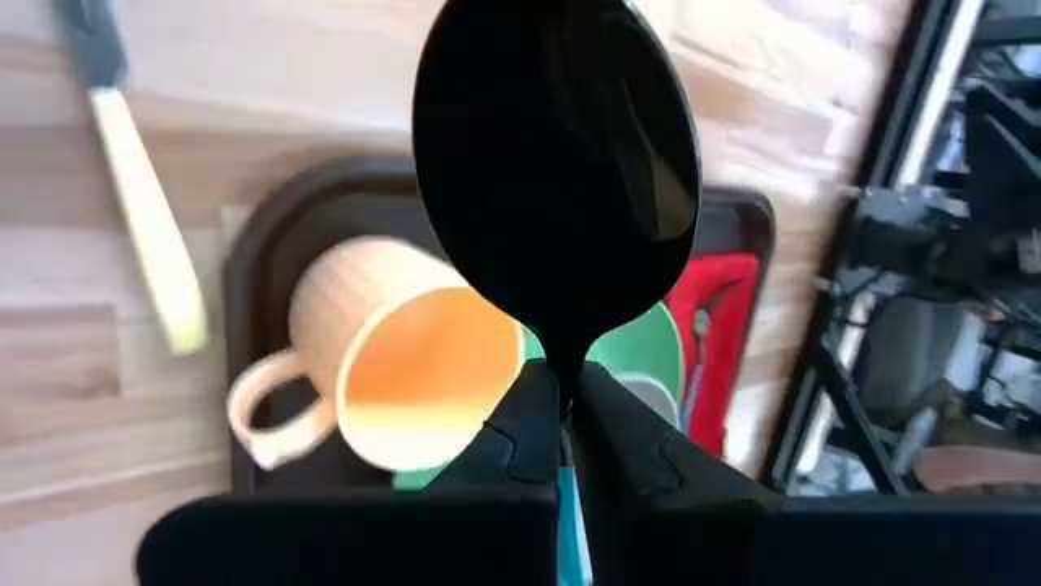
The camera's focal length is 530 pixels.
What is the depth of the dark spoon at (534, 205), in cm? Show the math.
Real span ≈ 4.8 cm
Endpoints: (425, 205), (698, 205)
Apparent span = 698 − 425 = 273 px
Distance from the camera = focal length × real span ÷ apparent span = 530 × 4.8 ÷ 273 = 9.3 cm
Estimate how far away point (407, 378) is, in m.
0.26
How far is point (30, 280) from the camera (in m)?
0.20
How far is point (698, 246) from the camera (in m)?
0.45
